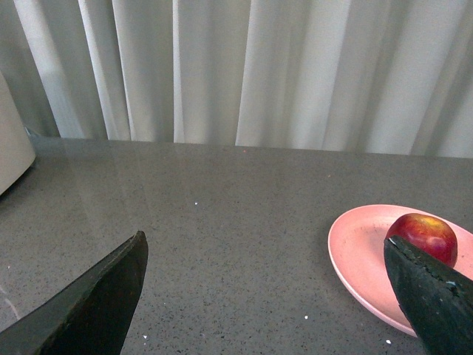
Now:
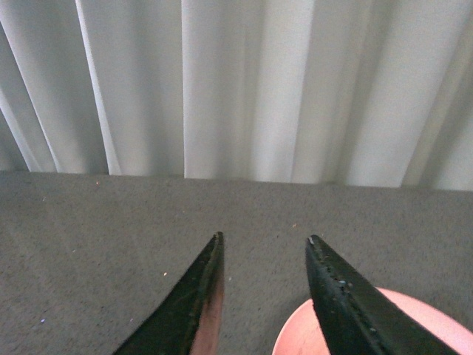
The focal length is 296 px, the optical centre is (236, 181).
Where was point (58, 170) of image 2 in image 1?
[132, 138]
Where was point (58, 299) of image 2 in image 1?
[165, 214]
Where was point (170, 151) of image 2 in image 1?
[225, 123]
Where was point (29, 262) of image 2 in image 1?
[135, 194]
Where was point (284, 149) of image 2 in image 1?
[318, 120]
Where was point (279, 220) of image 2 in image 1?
[316, 173]
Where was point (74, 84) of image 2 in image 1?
[156, 67]
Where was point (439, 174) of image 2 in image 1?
[442, 143]
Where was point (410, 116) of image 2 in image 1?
[419, 93]
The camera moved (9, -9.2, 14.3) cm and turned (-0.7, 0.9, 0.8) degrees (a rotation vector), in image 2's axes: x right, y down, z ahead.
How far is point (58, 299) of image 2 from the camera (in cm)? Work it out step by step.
In image 1: (165, 214)
Lens distortion: small
Without the rotation = (165, 214) rotated by (0.7, -0.9, -0.8) degrees = (161, 211)
Parallax in x = 161 - 58 = 103 px
Pixels from centre = 161 - 236 = -75 px
Depth = (focal length × move right - pixels from centre × move ahead) / parallax = (296 × 9 - (-75) × 14.3) / 103 = (2664 - (-1072.5)) / 103 = 3736.5 / 103 = 36.3 cm
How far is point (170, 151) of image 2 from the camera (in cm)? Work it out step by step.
In image 1: (225, 123)
Lens distortion: small
Without the rotation = (225, 123) rotated by (0.7, -0.9, -0.8) degrees = (219, 119)
Parallax in x = 219 - 170 = 49 px
Pixels from centre = 219 - 236 = -17 px
Depth = (focal length × move right - pixels from centre × move ahead) / parallax = (296 × 9 - (-17) × 14.3) / 49 = (2664 - (-243.1)) / 49 = 2907.1 / 49 = 59.3 cm
